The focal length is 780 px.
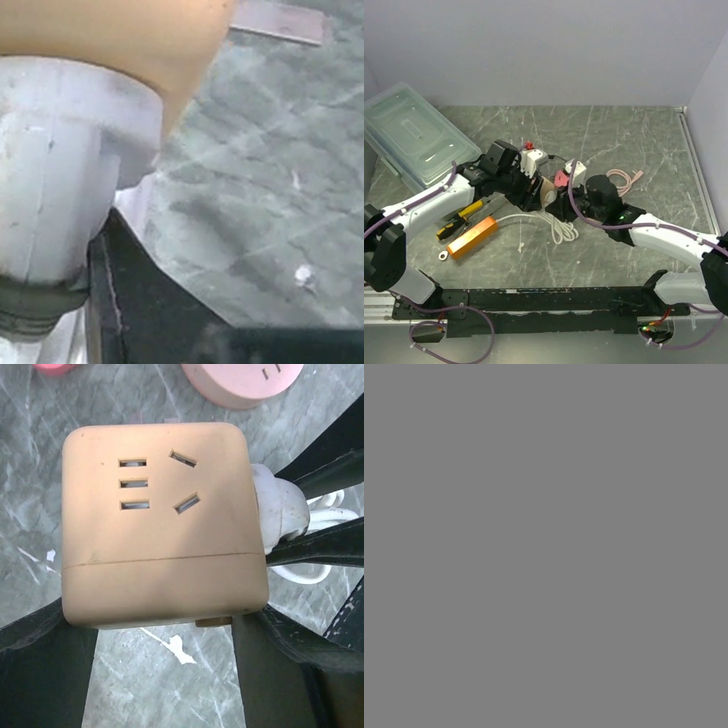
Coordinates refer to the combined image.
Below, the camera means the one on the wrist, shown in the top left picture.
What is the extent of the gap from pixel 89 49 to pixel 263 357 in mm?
71

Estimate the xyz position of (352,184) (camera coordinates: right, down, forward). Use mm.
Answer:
(52, 0, 253)

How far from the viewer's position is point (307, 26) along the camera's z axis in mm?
264

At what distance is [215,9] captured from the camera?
0.10 metres

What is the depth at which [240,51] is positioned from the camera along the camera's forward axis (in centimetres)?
26.7

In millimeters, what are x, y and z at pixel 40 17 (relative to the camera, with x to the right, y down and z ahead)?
(-19, -22, 100)

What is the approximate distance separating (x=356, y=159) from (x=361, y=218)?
0.061 ft

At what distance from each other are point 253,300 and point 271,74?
73 mm

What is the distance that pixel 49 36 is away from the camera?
0.335 ft

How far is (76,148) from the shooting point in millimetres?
104

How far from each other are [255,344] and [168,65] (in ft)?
0.23

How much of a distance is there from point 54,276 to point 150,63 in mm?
33

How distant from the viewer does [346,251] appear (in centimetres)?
25.0

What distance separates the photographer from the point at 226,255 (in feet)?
0.84

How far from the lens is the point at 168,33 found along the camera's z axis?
0.335 ft

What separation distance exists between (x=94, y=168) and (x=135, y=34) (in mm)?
19

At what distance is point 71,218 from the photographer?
107 mm

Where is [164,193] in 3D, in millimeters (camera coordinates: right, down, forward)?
(-7, 4, 264)
